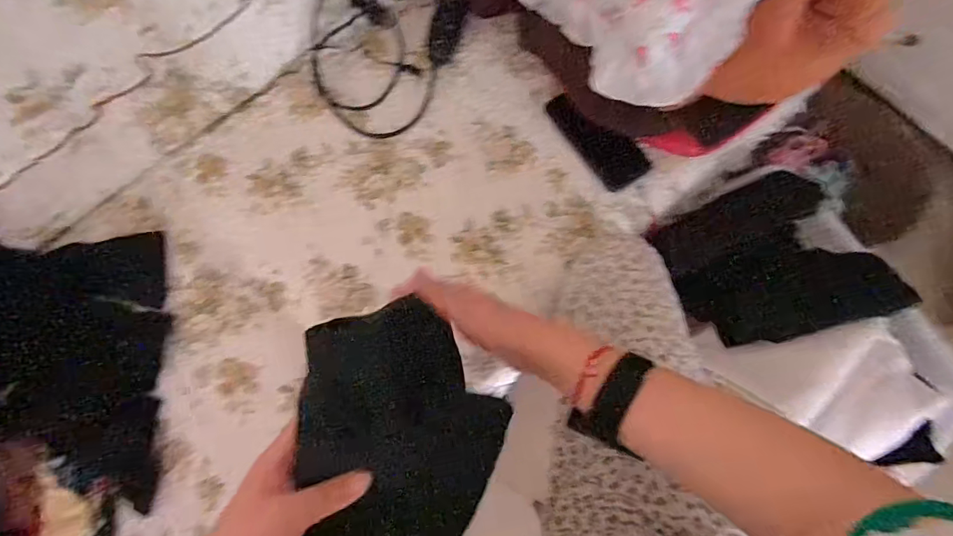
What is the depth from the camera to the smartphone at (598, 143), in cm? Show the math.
Edges: (560, 94), (634, 181)
Actual size across the line of sight: about 16.1 cm
Apparent size = sqrt((634 - 560)^2 + (181 - 94)^2) = 114 px
Focal length: about 490 px
Distance from the camera = focal length * actual size / apparent size = 490 * 16.1 / 114 = 69.2 cm
